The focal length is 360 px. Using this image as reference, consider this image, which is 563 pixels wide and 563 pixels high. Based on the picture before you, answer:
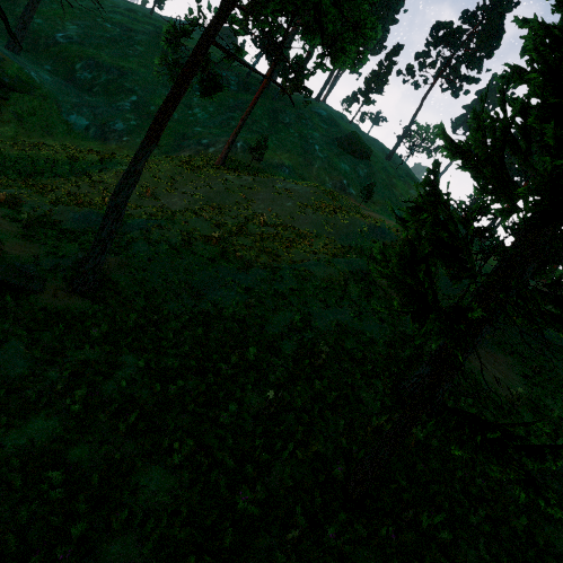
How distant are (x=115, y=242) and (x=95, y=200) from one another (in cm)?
990

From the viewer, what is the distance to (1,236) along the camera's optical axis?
16.5 m

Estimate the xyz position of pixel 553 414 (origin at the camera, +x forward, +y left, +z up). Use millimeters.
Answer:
(5583, -4396, -2138)

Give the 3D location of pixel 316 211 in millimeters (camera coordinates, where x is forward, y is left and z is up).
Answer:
(27204, -2775, 5395)

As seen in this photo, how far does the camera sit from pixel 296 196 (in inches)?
1148

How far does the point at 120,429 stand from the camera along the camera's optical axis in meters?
8.52

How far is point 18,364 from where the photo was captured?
1059 centimetres

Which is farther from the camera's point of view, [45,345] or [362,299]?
[362,299]

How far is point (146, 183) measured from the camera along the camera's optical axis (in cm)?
2930

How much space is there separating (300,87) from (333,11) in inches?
892

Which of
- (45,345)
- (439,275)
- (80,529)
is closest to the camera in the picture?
(80,529)

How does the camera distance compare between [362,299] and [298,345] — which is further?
[362,299]

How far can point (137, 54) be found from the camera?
1950 inches

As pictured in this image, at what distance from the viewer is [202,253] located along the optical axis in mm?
18623

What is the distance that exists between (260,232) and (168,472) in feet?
52.5

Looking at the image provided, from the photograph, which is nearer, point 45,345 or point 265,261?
point 45,345

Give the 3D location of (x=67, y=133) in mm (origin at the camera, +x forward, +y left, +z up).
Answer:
(34619, 19699, 13816)

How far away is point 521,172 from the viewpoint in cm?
6130

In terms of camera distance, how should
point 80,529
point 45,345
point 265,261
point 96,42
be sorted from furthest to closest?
point 96,42 → point 265,261 → point 45,345 → point 80,529

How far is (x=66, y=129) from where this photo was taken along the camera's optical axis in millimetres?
34736

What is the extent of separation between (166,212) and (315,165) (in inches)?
1079

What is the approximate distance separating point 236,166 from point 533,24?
3229 cm

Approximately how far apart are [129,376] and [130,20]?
220 feet
